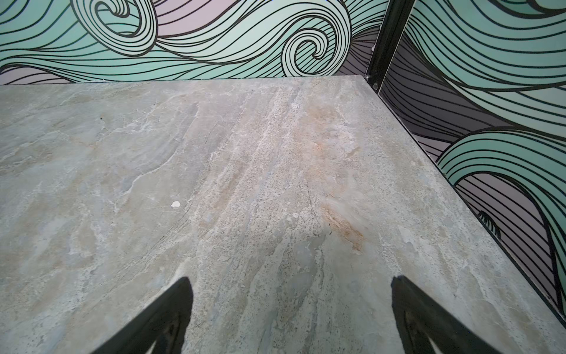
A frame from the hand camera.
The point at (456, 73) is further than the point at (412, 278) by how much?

0.110 m, approximately.

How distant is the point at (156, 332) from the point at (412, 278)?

The distance is about 0.192 m.

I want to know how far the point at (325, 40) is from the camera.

Approximately 0.412 m.

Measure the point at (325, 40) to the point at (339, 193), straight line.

Straight line: 0.336 m.

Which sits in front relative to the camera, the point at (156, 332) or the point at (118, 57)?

Looks like the point at (156, 332).

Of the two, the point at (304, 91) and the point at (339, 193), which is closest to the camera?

That's the point at (339, 193).

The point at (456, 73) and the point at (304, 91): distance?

Roughly 0.228 m in a straight line.

